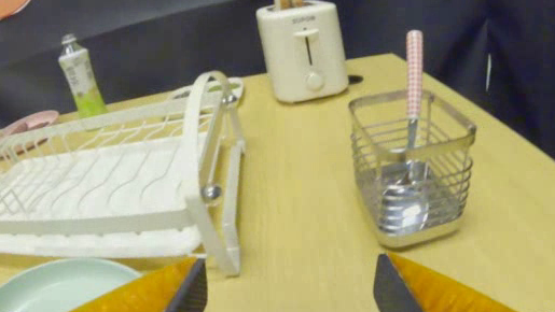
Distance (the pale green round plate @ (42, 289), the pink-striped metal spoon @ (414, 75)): 39.0 cm
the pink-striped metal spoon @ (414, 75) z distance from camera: 26.8 cm
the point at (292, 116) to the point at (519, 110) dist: 64.7 cm
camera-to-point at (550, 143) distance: 63.2 cm
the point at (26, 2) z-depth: 65.6 cm
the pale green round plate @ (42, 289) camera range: 23.0 cm
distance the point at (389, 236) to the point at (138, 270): 20.6 cm
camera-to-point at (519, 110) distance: 73.9 cm
